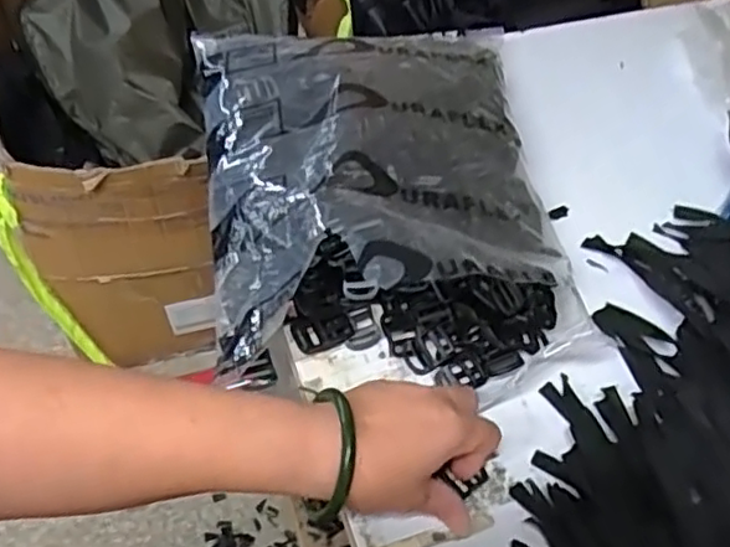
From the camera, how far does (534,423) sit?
50.9cm

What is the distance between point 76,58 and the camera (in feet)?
3.500

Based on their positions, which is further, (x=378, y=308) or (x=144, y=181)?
(x=144, y=181)

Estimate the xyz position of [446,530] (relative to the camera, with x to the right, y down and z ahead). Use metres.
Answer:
(0.051, 0.160, 0.460)

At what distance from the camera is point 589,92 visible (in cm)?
71.9

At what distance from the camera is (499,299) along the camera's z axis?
1.767 feet

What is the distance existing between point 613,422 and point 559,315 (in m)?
0.090

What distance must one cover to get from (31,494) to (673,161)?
0.585m

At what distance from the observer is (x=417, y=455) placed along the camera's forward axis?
0.410 meters

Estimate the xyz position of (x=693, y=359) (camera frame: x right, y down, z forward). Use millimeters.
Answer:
(229, 60, 515)

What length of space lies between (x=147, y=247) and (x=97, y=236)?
0.223ft

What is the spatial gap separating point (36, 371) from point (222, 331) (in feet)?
0.597

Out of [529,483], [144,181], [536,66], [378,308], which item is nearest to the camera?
[529,483]

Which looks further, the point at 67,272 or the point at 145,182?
the point at 67,272

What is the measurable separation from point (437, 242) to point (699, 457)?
21.8 cm

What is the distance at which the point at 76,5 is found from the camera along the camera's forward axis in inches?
42.95

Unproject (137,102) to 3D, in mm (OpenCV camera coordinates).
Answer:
(-322, -242, 1068)

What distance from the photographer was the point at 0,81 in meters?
1.011

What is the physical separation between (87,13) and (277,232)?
0.752 meters

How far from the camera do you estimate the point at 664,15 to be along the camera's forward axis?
80.3 cm

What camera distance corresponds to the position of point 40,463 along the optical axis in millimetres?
346

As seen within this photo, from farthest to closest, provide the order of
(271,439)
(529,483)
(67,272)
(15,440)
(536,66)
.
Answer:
(67,272)
(536,66)
(529,483)
(271,439)
(15,440)
